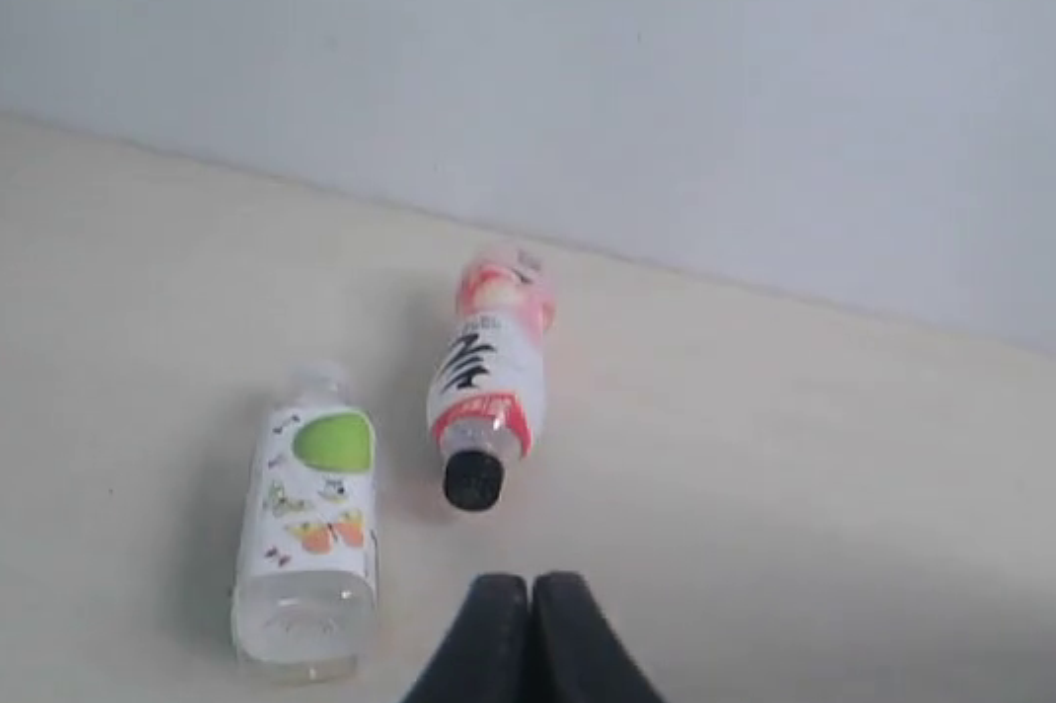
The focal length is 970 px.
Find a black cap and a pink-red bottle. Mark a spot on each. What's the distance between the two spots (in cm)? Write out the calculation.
Black cap: at (472, 472), depth ≈ 49.6 cm
Pink-red bottle: at (484, 403), depth ≈ 51.4 cm
Gap in the image plane ≈ 3.5 cm
Depth gap = 51.4 - 49.6 = 1.8 cm
Total distance = √(gap in the image plane² + depth gap²) = √(3.5² + 1.8²) = 3.9 cm
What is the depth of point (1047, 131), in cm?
58.0
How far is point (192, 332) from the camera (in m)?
0.658
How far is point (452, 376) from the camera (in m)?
0.534
